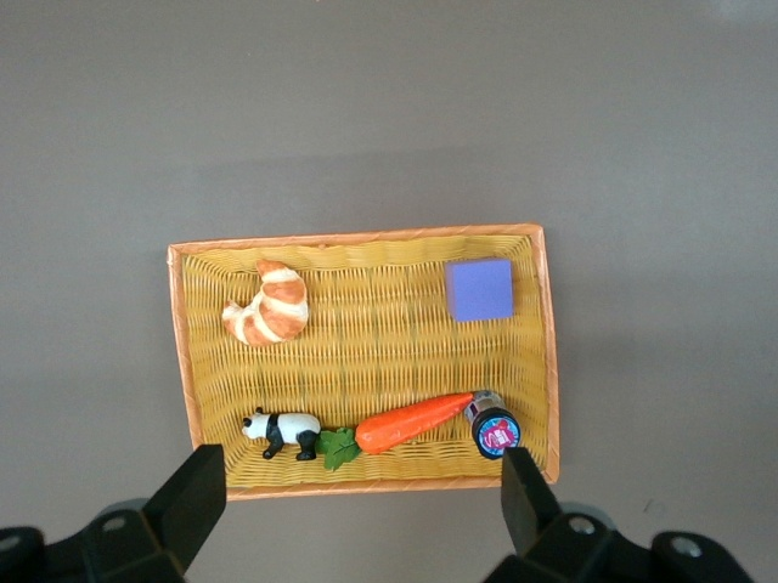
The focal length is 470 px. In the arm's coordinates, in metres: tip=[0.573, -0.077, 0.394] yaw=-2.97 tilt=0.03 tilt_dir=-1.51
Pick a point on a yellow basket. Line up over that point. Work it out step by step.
Yellow basket: at (382, 346)
Spot straight below the gripper: (383, 331)
Error right in the picture ≈ -0.002 m
Error up in the picture ≈ -0.018 m
Picture right, in the arm's axes = (cos(yaw), sin(yaw)) = (cos(-2.97), sin(-2.97)) = (-0.985, -0.171)
Picture up, in the arm's axes = (-sin(yaw), cos(yaw)) = (0.171, -0.985)
Move = error right × picture right + error up × picture up = -0.002 × (-0.985, -0.171) + (-0.018) × (0.171, -0.985) = (-0.001, 0.018) m
Target = tip + move = (0.573, -0.077) + (-0.001, 0.018) = (0.572, -0.059) m
Length of the move = √((-0.001)² + 0.018²) = 0.018 m
Lined up to begin with (within 0.02 m)? 0.018 < 0.02, so yes
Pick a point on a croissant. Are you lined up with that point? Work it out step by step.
Croissant: at (274, 318)
Spot straight below the gripper: (383, 331)
Error right in the picture ≈ -0.116 m
Error up in the picture ≈ 0.022 m
Picture right, in the arm's axes = (cos(yaw), sin(yaw)) = (cos(-2.97), sin(-2.97)) = (-0.985, -0.171)
Picture up, in the arm's axes = (-sin(yaw), cos(yaw)) = (0.171, -0.985)
Move = error right × picture right + error up × picture up = -0.116 × (-0.985, -0.171) + 0.022 × (0.171, -0.985) = (0.118, -0.002) m
Target = tip + move = (0.573, -0.077) + (0.118, -0.002) = (0.691, -0.079) m
Length of the move = √(0.118² + (-0.002)²) = 0.118 m
Lined up (within 0.02 m)? 0.118 ≥ 0.02, so no
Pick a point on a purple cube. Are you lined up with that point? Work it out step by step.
Purple cube: at (479, 286)
Spot straight below the gripper: (383, 331)
Error right in the picture ≈ 0.102 m
Error up in the picture ≈ 0.053 m
Picture right, in the arm's axes = (cos(yaw), sin(yaw)) = (cos(-2.97), sin(-2.97)) = (-0.985, -0.171)
Picture up, in the arm's axes = (-sin(yaw), cos(yaw)) = (0.171, -0.985)
Move = error right × picture right + error up × picture up = 0.102 × (-0.985, -0.171) + 0.053 × (0.171, -0.985) = (-0.091, -0.070) m
Target = tip + move = (0.573, -0.077) + (-0.091, -0.070) = (0.482, -0.147) m
Length of the move = √((-0.091)² + (-0.070)²) = 0.115 m
Lined up (within 0.02 m)? 0.115 ≥ 0.02, so no
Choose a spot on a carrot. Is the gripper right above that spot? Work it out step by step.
Carrot: at (382, 431)
Spot straight below the gripper: (383, 331)
Error right in the picture ≈ -0.004 m
Error up in the picture ≈ -0.111 m
Picture right, in the arm's axes = (cos(yaw), sin(yaw)) = (cos(-2.97), sin(-2.97)) = (-0.985, -0.171)
Picture up, in the arm's axes = (-sin(yaw), cos(yaw)) = (0.171, -0.985)
Move = error right × picture right + error up × picture up = -0.004 × (-0.985, -0.171) + (-0.111) × (0.171, -0.985) = (-0.015, 0.110) m
Target = tip + move = (0.573, -0.077) + (-0.015, 0.110) = (0.558, 0.033) m
Length of the move = √((-0.015)² + 0.110²) = 0.111 m
Lined up (within 0.02 m)? 0.111 ≥ 0.02, so no
